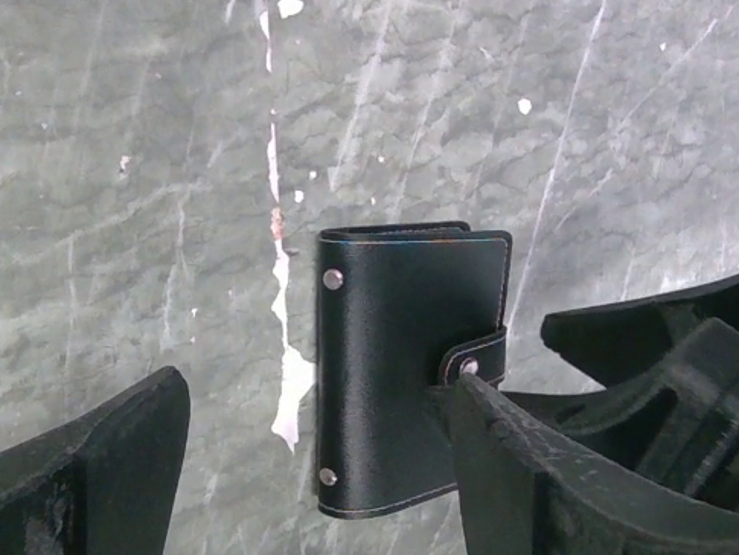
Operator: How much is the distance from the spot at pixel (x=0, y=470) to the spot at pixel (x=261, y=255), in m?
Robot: It's about 0.140 m.
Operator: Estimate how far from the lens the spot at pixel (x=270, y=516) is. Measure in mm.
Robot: Depth: 238 mm.
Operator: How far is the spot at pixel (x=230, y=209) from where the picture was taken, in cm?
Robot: That's 21.1 cm.
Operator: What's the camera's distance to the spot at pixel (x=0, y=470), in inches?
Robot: 3.3 in, roughly.
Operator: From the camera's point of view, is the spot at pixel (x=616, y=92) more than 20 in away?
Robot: no
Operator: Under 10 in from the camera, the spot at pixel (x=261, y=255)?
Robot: yes
